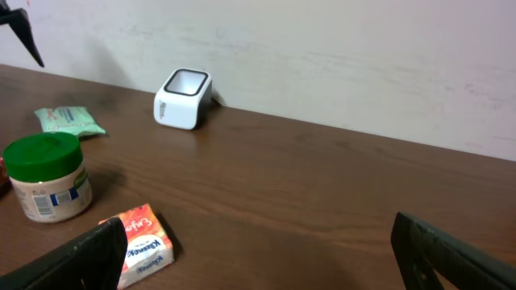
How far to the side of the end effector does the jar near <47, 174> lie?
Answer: Estimate: 0.21 meters left.
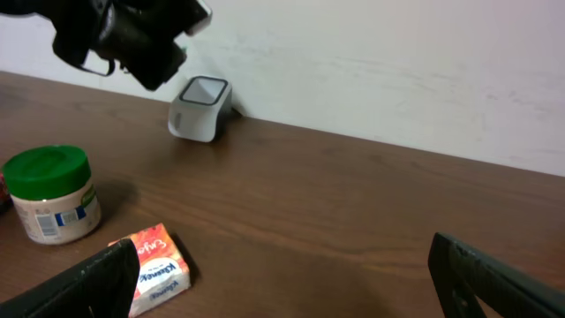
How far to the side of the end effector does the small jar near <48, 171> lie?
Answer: Estimate: 0.21 meters left.
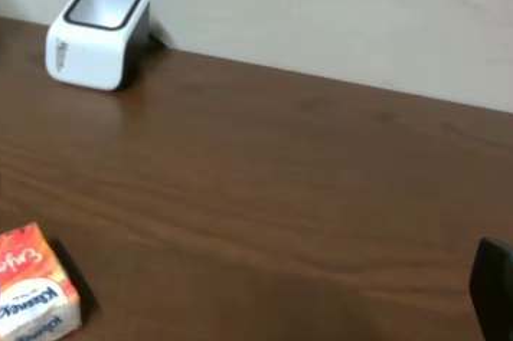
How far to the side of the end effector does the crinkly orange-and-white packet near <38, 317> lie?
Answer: Estimate: 0.10 meters left.
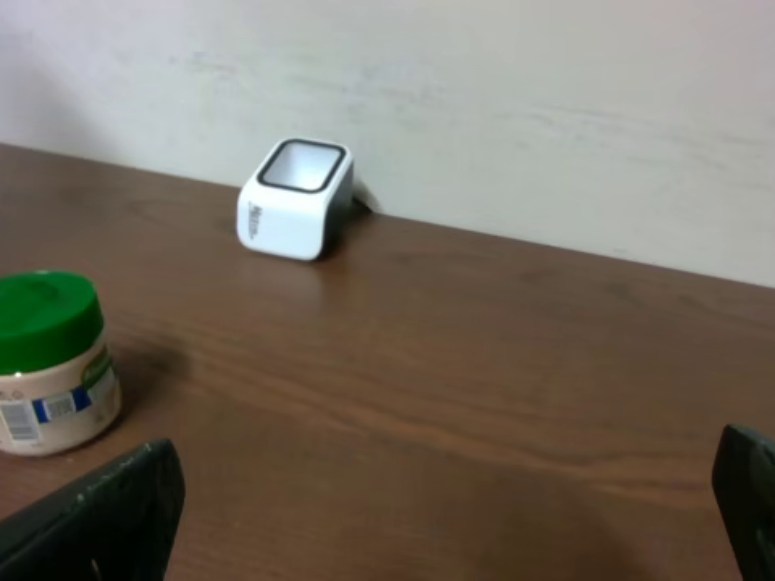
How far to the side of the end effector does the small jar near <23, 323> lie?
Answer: Estimate: 0.21 meters left.
